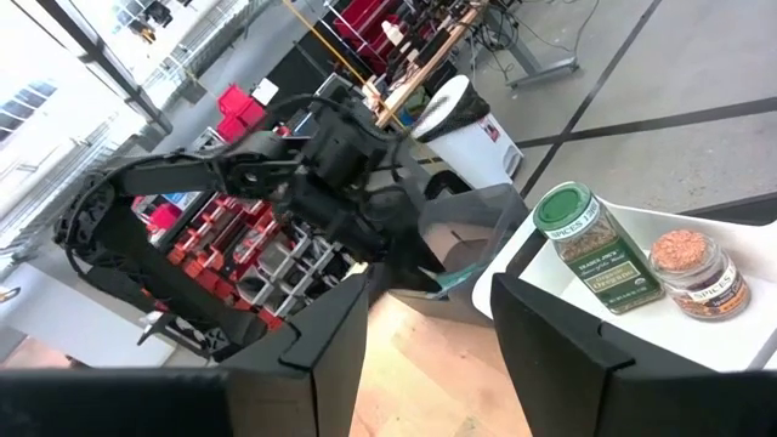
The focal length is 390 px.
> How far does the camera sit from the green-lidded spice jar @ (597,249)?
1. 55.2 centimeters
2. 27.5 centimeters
2.
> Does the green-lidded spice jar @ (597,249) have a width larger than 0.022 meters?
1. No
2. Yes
2.
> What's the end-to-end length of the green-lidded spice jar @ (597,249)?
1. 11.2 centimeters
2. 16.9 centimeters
1.
